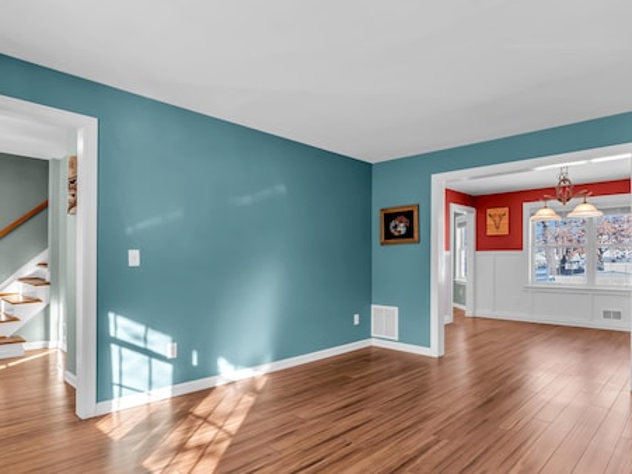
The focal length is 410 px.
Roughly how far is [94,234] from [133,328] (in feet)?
2.56

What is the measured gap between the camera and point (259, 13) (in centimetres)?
226

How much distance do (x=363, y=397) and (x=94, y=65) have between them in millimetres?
3166

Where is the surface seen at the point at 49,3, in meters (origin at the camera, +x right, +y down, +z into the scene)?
(-1.36, -1.19, 2.20)

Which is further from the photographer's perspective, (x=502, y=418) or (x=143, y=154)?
(x=143, y=154)

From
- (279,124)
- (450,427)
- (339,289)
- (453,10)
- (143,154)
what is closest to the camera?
(453,10)

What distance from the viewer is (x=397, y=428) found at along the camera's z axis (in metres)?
2.69

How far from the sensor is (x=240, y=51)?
8.74 ft

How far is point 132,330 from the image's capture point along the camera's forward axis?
10.5 feet

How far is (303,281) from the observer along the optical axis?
4603mm

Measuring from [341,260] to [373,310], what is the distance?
905mm

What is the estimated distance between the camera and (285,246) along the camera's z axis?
4425 mm

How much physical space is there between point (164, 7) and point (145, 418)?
8.71ft

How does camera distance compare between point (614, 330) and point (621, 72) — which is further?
point (614, 330)

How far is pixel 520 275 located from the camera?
24.9 ft

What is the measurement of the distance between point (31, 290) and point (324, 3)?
535 centimetres

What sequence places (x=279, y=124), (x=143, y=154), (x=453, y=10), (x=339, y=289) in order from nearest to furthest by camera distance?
(x=453, y=10) < (x=143, y=154) < (x=279, y=124) < (x=339, y=289)

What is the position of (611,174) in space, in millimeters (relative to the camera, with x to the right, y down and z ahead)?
(4662, -971, 6311)

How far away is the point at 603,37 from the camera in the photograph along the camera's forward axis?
7.92 ft

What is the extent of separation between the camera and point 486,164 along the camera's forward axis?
4.43 meters

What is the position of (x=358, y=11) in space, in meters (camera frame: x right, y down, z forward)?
(0.23, -1.19, 2.22)

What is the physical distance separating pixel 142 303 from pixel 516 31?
3200mm

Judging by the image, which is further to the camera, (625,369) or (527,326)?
(527,326)
